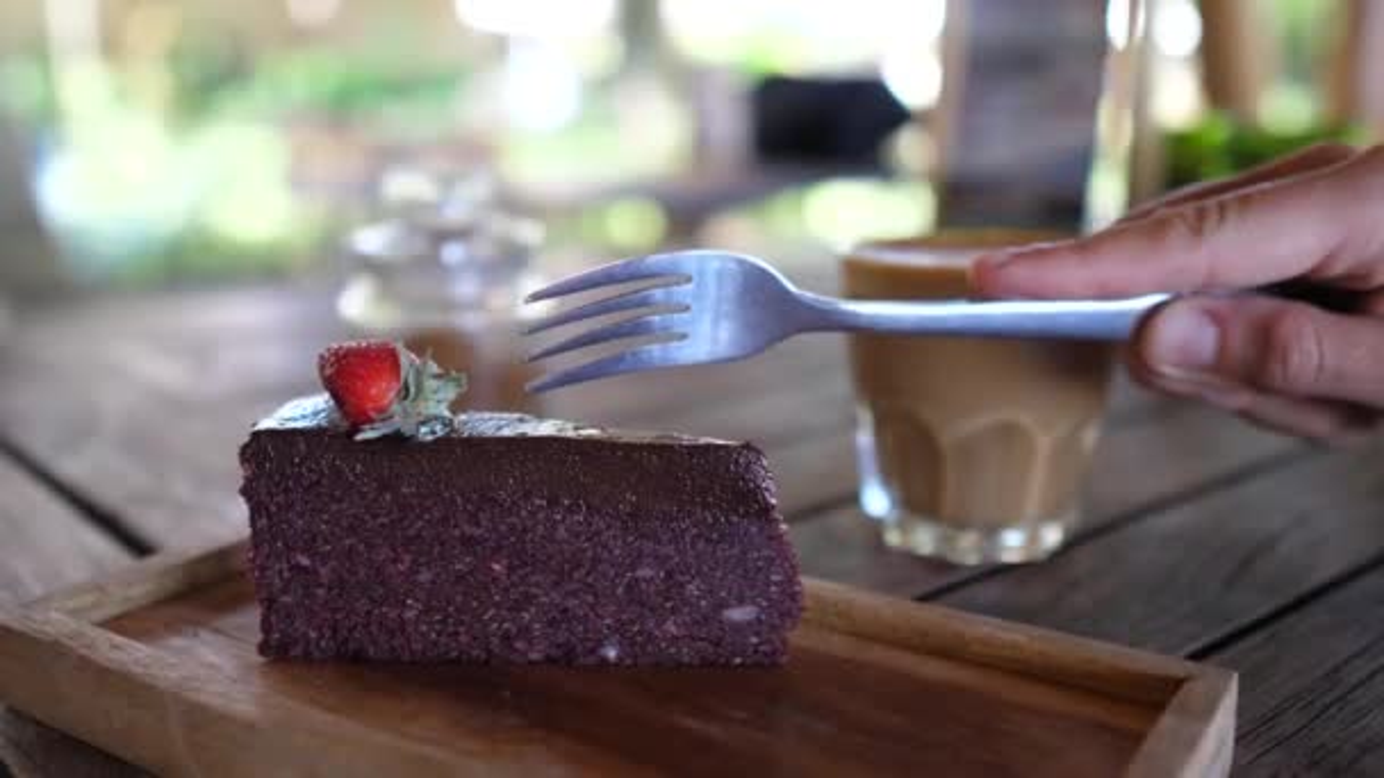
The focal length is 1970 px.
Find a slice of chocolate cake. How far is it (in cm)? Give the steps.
Position in the image: (515, 542)
Edges: (251, 524), (793, 565)
Size in pixels = sqrt((793 - 251)^2 + (565 - 524)^2) = 544 px
Actual size ≈ 12.0 cm
Distance = focal length * actual size / size in pixels = 1970 * 12.0 / 544 = 43.5 cm
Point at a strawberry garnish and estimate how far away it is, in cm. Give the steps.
Position in the image: (388, 390)
Edges: (317, 367), (449, 408)
Size in pixels = sqrt((449 - 317)^2 + (408 - 367)^2) = 138 px
Actual size ≈ 3.0 cm
Distance = focal length * actual size / size in pixels = 1970 * 3.0 / 138 = 42.8 cm
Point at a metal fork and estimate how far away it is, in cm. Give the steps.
Position in the image: (772, 315)
Edges: (526, 333), (1164, 296)
Size in pixels = sqrt((1164 - 526)^2 + (333 - 296)^2) = 639 px
Actual size ≈ 14.8 cm
Distance = focal length * actual size / size in pixels = 1970 * 14.8 / 639 = 45.6 cm
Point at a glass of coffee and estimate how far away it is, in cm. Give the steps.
Position in the image: (968, 415)
Edges: (909, 239), (1018, 560)
Size in pixels = sqrt((1018 - 909)^2 + (560 - 239)^2) = 339 px
Actual size ≈ 8.6 cm
Distance = focal length * actual size / size in pixels = 1970 * 8.6 / 339 = 50.0 cm
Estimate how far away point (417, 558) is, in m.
0.439
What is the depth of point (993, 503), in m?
0.505
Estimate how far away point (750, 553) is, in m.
0.435
